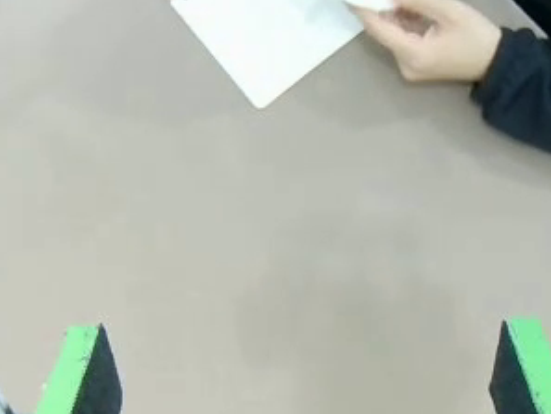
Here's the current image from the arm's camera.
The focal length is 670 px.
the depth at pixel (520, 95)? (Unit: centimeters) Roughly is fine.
It's about 51 centimeters away.
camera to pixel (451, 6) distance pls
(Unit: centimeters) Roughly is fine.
Pixel (451, 6) sits about 51 centimeters away.
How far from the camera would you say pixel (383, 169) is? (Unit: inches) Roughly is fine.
Maybe 22 inches.
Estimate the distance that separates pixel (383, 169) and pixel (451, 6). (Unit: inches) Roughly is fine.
Approximately 6 inches.
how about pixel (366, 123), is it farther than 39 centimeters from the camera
Yep
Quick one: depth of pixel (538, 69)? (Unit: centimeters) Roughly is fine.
It's 49 centimeters away.
